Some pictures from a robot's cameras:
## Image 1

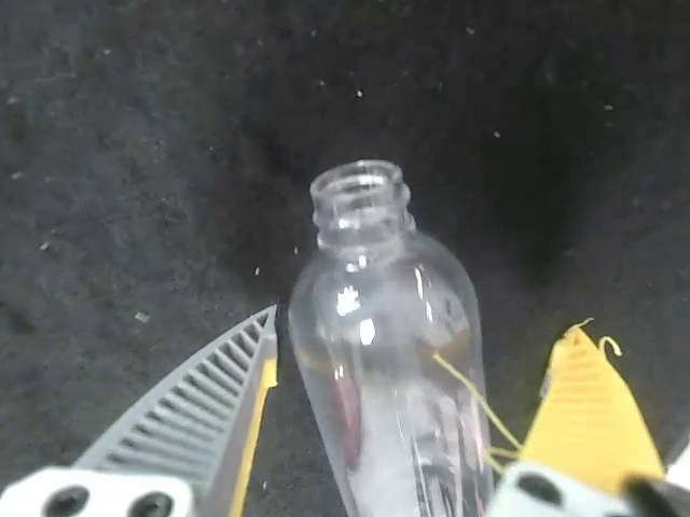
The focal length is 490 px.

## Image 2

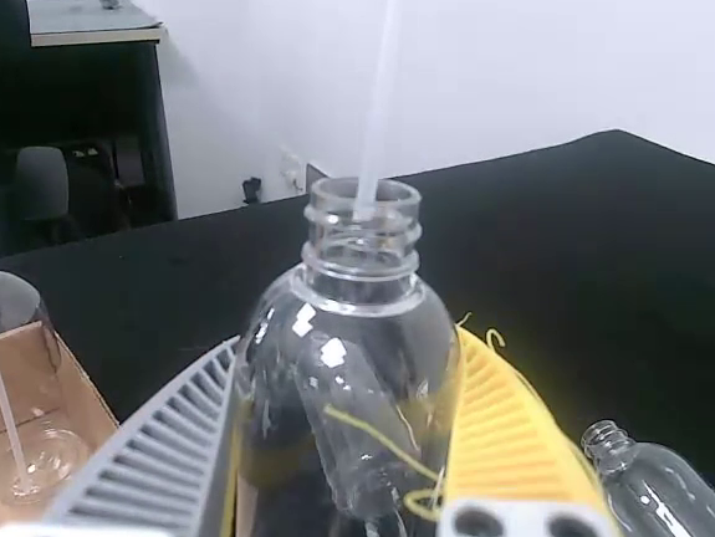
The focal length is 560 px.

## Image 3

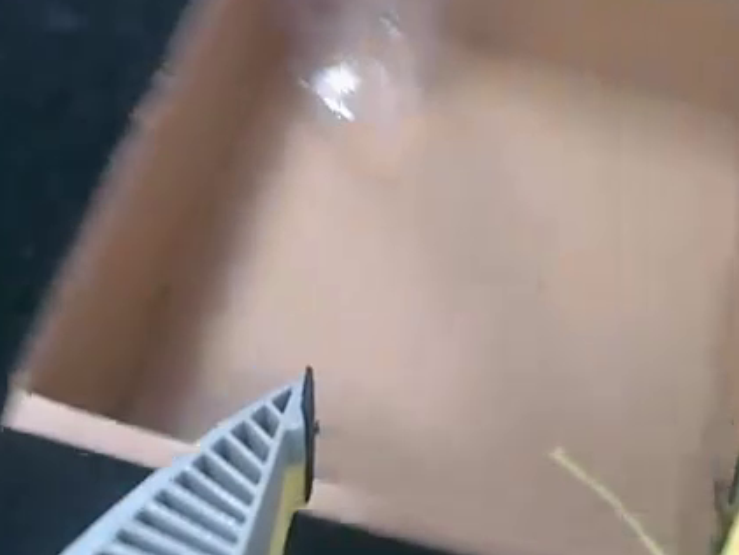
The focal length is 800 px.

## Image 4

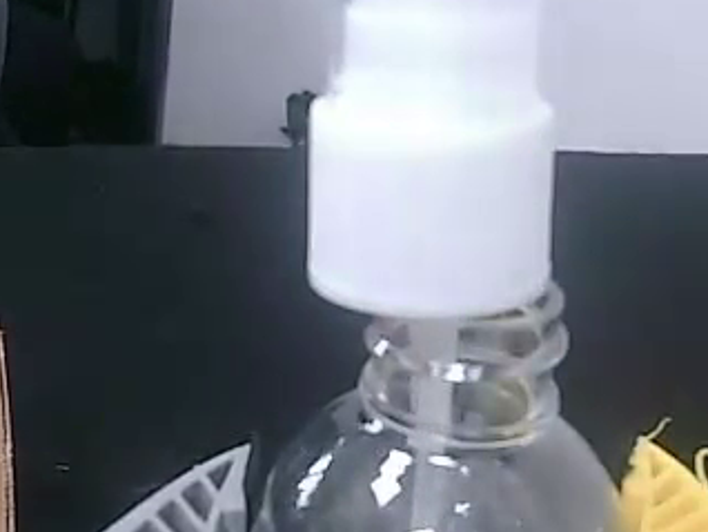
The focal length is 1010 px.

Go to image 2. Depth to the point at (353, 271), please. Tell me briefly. The distance from the camera to the point at (353, 271) is 0.097 m.
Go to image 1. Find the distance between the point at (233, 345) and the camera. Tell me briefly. The point at (233, 345) appears at a camera distance of 0.113 m.
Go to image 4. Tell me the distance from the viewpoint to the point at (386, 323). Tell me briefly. The z-distance from the camera to the point at (386, 323) is 0.105 m.
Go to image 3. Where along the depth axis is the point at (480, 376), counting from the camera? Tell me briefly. Along the camera's viewing axis, the point at (480, 376) is 0.225 m out.
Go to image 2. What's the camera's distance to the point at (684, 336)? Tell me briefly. From where the picture was taken, the point at (684, 336) is about 0.397 m away.
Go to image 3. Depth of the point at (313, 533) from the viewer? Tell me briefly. The depth of the point at (313, 533) is 0.205 m.
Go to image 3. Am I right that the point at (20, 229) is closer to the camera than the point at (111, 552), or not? Nope
